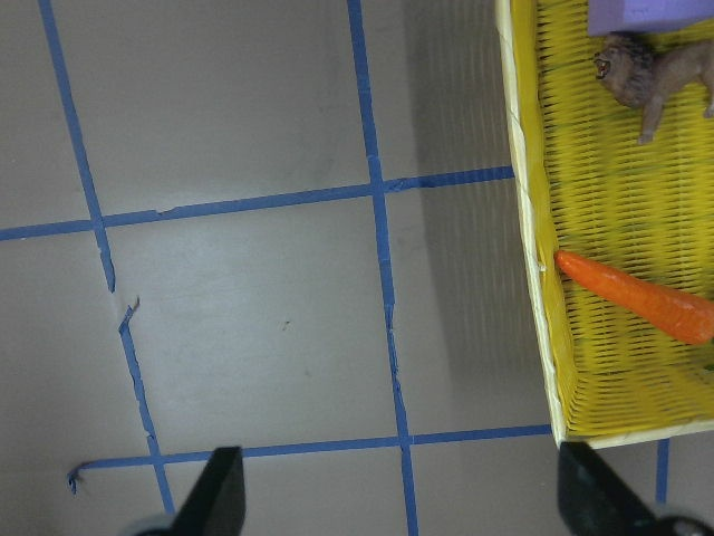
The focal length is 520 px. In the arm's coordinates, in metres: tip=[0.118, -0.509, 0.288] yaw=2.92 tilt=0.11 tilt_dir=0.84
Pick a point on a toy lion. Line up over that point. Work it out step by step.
Toy lion: at (640, 77)
Going straight down, the gripper lands at: (393, 270)
Offset right in the picture ≈ 0.172 m
Offset up in the picture ≈ 0.144 m
Picture right, in the arm's axes = (cos(yaw), sin(yaw)) = (cos(2.92), sin(2.92)) = (-0.976, 0.220)
Picture up, in the arm's axes = (-sin(yaw), cos(yaw)) = (-0.220, -0.976)
Move = offset right × picture right + offset up × picture up = 0.172 × (-0.976, 0.220) + 0.144 × (-0.220, -0.976) = (-0.200, -0.103) m
Target = tip + move = (0.118, -0.509) + (-0.200, -0.103) = (-0.082, -0.612) m
Length of the move = √((-0.200)² + (-0.103)²) = 0.225 m
Lined up to begin with (within 0.02 m)? 0.225 ≥ 0.02, so no
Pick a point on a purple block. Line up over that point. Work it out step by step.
Purple block: at (610, 16)
Going straight down, the gripper lands at: (393, 270)
Offset right in the picture ≈ 0.144 m
Offset up in the picture ≈ 0.182 m
Picture right, in the arm's axes = (cos(yaw), sin(yaw)) = (cos(2.92), sin(2.92)) = (-0.976, 0.220)
Picture up, in the arm's axes = (-sin(yaw), cos(yaw)) = (-0.220, -0.976)
Move = offset right × picture right + offset up × picture up = 0.144 × (-0.976, 0.220) + 0.182 × (-0.220, -0.976) = (-0.181, -0.146) m
Target = tip + move = (0.118, -0.509) + (-0.181, -0.146) = (-0.063, -0.655) m
Length of the move = √((-0.181)² + (-0.146)²) = 0.233 m
Lined up to begin with (within 0.02 m)? 0.233 ≥ 0.02, so no
